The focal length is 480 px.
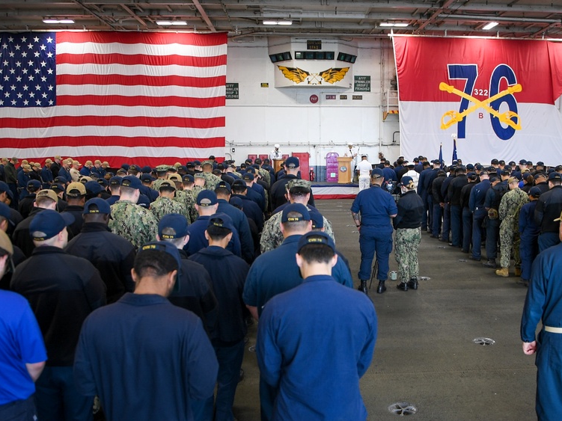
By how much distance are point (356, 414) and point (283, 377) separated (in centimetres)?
40

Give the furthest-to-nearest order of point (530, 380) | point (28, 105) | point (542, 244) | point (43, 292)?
point (28, 105) → point (542, 244) → point (530, 380) → point (43, 292)

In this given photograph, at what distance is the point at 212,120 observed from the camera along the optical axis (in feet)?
59.4

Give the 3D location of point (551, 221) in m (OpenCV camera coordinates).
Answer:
(3.87, 0.16, 6.75)

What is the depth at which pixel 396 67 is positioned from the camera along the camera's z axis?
60.9ft

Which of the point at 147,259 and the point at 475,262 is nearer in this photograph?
the point at 147,259

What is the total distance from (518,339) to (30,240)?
5.48 meters

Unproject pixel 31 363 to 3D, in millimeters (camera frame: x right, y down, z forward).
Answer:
(-1220, 750, 2416)

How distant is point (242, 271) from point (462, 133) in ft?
57.9

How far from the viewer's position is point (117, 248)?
13.3ft

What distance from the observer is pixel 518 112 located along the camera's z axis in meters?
19.4

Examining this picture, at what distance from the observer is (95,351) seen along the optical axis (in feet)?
7.67

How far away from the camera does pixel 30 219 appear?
498 cm

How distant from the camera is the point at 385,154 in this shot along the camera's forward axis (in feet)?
68.4

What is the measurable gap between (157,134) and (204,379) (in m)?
16.8

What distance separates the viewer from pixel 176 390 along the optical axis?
237cm

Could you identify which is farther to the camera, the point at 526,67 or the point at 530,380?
the point at 526,67

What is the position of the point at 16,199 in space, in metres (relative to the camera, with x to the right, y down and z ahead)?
(-8.18, -0.35, 15.35)

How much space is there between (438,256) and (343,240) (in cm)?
241

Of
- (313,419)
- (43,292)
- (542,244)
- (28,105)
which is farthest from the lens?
(28,105)

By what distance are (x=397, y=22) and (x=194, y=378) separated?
1825 cm

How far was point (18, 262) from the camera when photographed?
13.0 ft

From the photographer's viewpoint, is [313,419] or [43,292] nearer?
[313,419]
